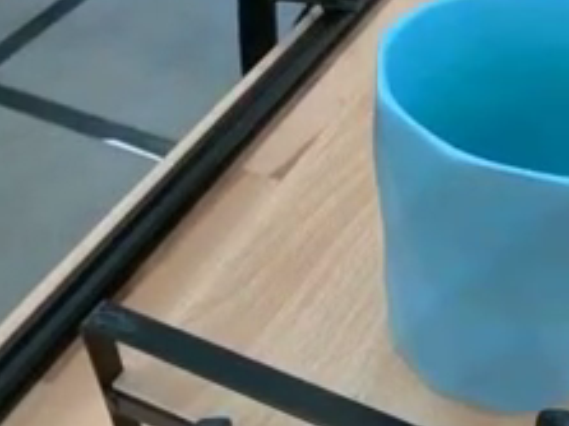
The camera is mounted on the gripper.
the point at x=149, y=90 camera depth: 7 feet
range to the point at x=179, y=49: 7 feet
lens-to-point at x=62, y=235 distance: 6 feet
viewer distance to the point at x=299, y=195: 1 foot
